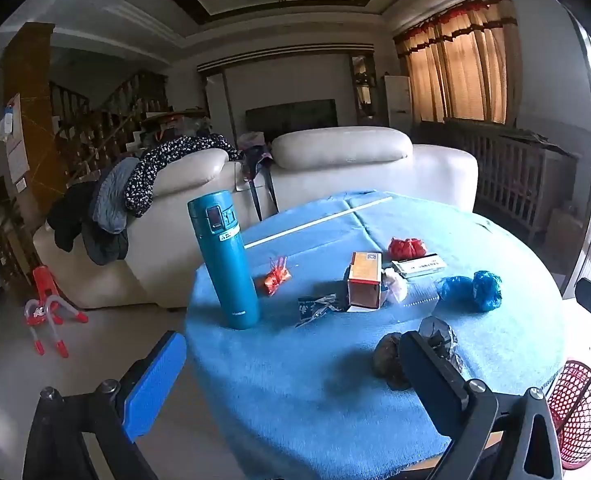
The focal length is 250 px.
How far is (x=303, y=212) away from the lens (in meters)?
0.83

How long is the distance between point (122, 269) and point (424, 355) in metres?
1.41

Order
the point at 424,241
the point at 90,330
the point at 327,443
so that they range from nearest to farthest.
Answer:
the point at 327,443
the point at 424,241
the point at 90,330

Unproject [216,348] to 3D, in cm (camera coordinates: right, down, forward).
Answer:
(-12.8, 17.3, 36.1)

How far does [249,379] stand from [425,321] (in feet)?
0.84

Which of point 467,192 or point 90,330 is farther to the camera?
point 90,330

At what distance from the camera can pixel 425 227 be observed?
0.63 meters

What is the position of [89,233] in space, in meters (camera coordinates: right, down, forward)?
(-0.907, -0.053, 0.829)

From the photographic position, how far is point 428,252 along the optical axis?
0.53 m

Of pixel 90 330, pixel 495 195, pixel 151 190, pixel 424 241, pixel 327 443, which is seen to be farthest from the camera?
pixel 495 195

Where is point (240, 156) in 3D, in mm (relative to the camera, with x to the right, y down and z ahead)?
(-232, -357, 1004)

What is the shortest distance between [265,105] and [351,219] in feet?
13.74

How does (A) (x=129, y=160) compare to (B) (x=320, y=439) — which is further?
(A) (x=129, y=160)

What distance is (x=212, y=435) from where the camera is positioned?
0.71m

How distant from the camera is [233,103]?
4015 millimetres

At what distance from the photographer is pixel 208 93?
386.8cm

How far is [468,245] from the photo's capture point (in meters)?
0.53

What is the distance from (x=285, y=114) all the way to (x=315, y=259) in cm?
430.4

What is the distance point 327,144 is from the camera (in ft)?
2.71

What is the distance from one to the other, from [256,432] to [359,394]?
5.41 inches

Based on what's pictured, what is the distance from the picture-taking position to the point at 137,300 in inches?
49.68

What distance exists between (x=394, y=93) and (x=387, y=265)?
14.690 feet

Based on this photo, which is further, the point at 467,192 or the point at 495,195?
the point at 495,195
